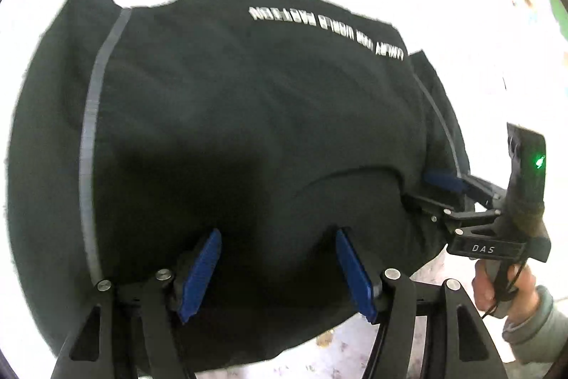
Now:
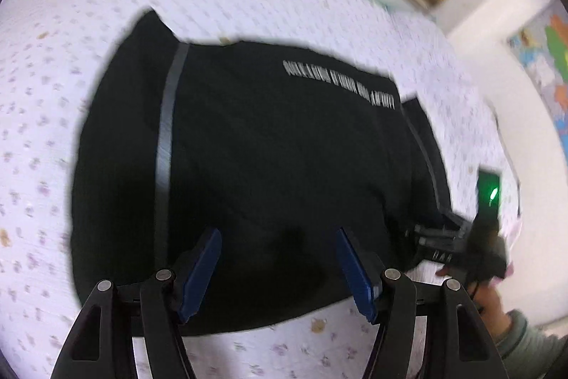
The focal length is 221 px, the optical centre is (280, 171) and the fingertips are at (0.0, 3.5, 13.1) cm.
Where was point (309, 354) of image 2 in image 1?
[316, 370]
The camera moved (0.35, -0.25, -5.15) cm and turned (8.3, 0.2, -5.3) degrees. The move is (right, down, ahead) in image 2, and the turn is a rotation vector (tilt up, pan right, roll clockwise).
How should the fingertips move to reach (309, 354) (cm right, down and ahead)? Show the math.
In image 1: (316, 370)
Lens distortion: too large to triangulate
Depth by eye ≈ 16.7 cm
Right of the camera ≈ 3.0 cm
Down from the camera ≈ 18.7 cm
From the fingertips = (right, down, depth) − fingertips = (3.0, 18.7, 16.7) − (0.0, 3.5, 13.1) = (3.0, 15.2, 3.6) cm
Between the fingers? no
